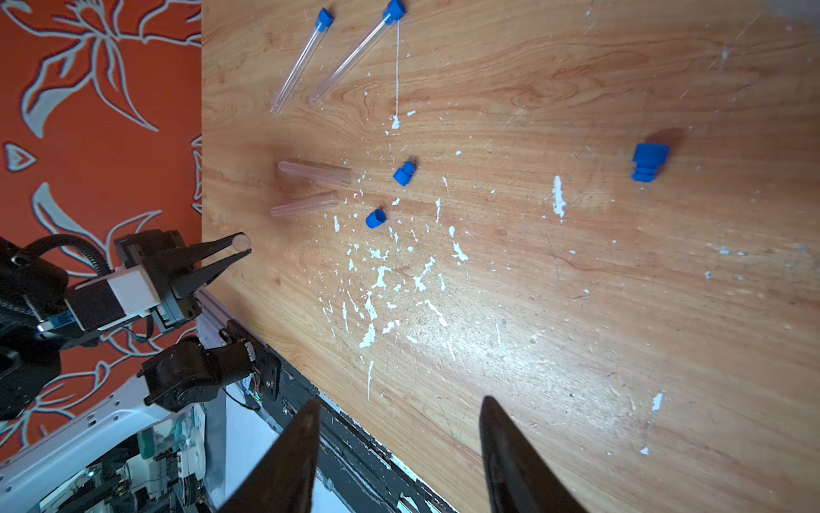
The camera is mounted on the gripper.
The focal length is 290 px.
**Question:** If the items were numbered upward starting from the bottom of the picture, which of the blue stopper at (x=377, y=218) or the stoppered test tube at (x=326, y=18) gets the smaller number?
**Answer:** the blue stopper

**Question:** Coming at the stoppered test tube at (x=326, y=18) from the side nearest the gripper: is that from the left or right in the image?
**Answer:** right

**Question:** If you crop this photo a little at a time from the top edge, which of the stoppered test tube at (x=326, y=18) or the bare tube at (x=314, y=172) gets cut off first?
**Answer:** the stoppered test tube

